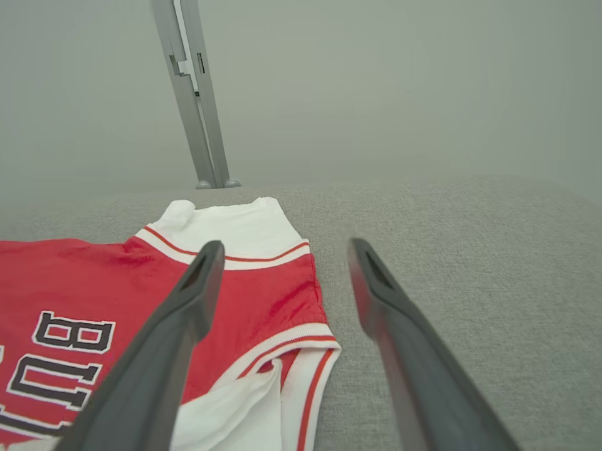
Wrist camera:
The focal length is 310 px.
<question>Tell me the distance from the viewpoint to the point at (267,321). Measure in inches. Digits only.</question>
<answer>7.9</answer>
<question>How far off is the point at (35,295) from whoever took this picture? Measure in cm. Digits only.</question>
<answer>23.0</answer>
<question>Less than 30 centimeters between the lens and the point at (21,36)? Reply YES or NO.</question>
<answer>NO.</answer>
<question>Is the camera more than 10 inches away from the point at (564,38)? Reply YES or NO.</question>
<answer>YES.</answer>
